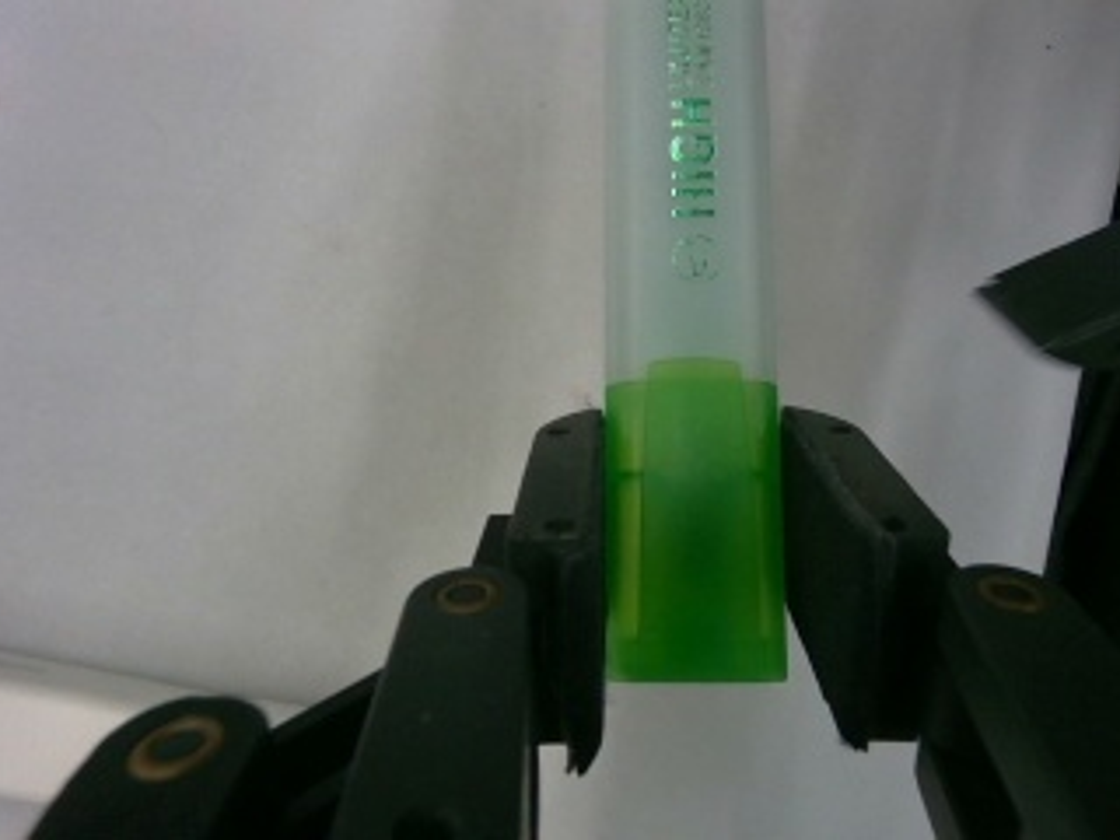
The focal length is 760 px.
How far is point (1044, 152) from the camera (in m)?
0.206
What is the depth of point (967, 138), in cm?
20.3
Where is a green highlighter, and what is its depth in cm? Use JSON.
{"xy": [694, 397], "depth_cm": 8.6}
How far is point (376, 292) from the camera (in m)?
0.172
